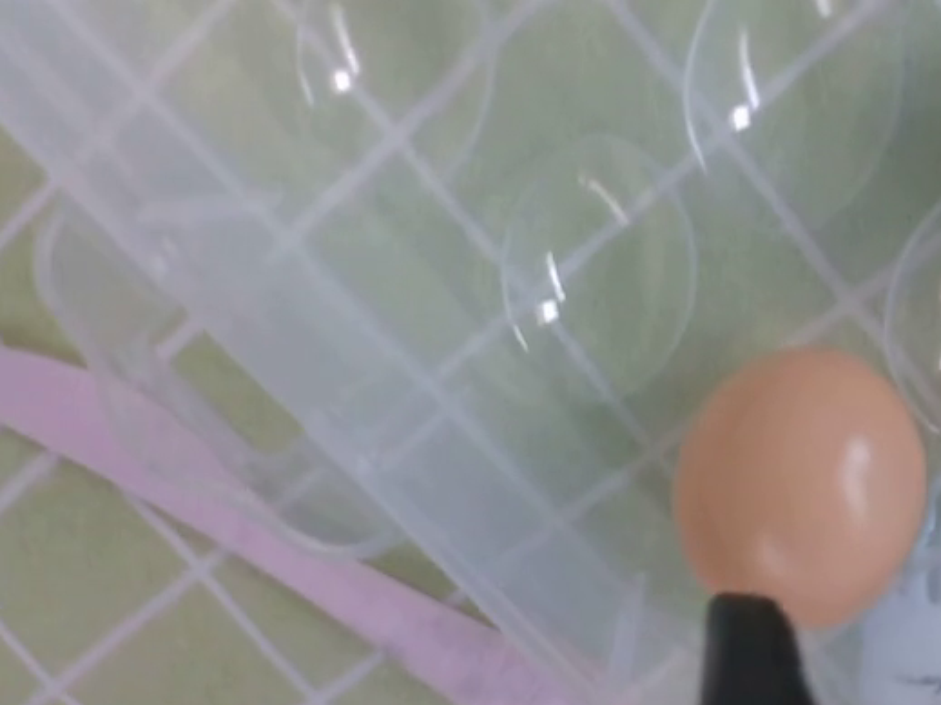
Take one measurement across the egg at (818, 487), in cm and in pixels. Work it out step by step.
True size ≈ 4.2 cm
Edges: (687, 434), (917, 528)
Apparent size = √((917 − 687)² + (528 − 434)²) = 248 px
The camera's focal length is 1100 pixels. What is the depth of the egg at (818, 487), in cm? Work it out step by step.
Depth = focal length × true size / apparent size = 1100 × 4.2 / 248 = 18.6 cm
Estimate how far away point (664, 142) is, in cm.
21.4
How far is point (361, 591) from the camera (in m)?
0.245
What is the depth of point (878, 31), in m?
0.203
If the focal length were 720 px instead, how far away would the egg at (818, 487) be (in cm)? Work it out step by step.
Depth = focal length × true size / apparent size = 720 × 4.2 / 248 = 12.2 cm
